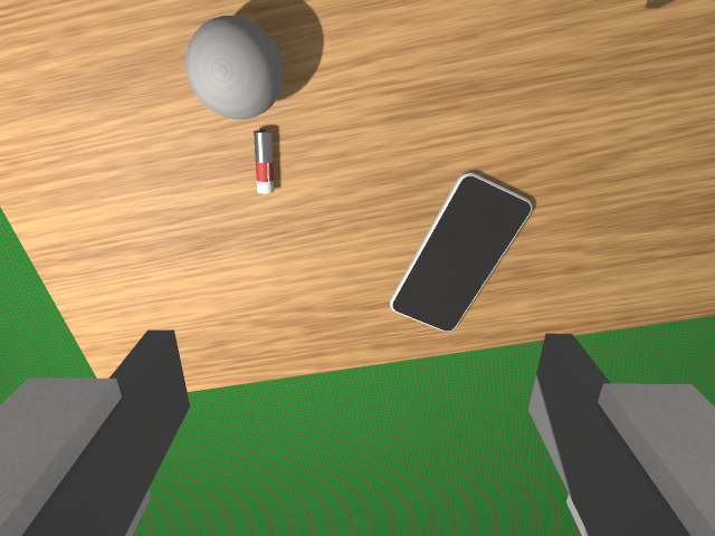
What's the camera's distance to the phone seen at (459, 251)?
15.4 inches
What's the camera's distance to the ball seen at (235, 67)?
10.9 inches
What's the camera's distance to the battery seen at (264, 161)?
13.9 inches
What's the camera's distance to the spot at pixel (704, 57)?
12.9 inches
What's the camera's distance to the spot at pixel (266, 518)?
66.6 inches
What's the camera's distance to the spot at pixel (383, 418)?
57.5 inches
Between the ball seen at (235, 67) and the battery seen at (264, 161), what's the distance?
3.4 inches
Estimate depth: the spot at pixel (329, 260).
16.0 inches
